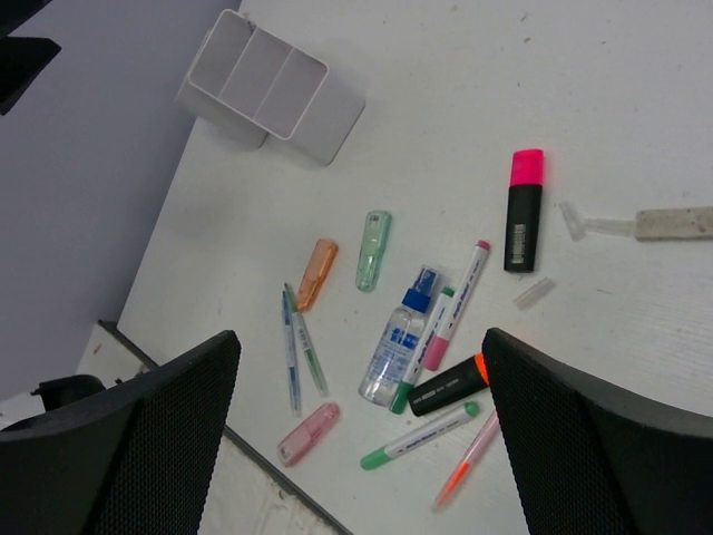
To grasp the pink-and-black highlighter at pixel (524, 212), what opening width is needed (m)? About 0.03 meters, judging by the image.
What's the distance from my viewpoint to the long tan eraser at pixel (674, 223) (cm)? 30 centimeters.
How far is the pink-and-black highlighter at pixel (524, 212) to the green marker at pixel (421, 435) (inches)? Just about 8 inches.
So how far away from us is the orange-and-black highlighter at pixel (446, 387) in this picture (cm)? 36 centimeters, roughly.
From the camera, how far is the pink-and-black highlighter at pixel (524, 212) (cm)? Its depth is about 36 centimeters.
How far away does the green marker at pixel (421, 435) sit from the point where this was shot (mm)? Maybe 369 millimeters.
